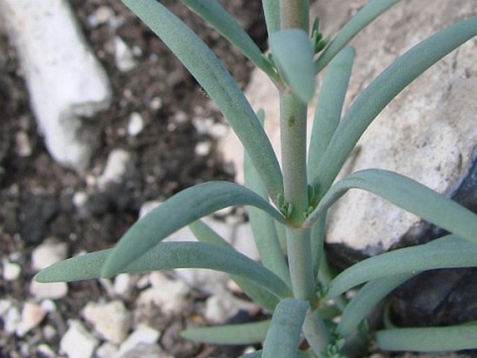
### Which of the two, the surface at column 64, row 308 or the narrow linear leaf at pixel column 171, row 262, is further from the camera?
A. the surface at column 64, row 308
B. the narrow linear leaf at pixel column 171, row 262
A

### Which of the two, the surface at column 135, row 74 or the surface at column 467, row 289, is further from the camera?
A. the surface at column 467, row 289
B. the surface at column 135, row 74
B

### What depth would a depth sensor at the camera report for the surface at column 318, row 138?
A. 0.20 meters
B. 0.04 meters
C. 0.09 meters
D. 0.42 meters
A

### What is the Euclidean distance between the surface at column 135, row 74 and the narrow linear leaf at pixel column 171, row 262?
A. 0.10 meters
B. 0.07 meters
A

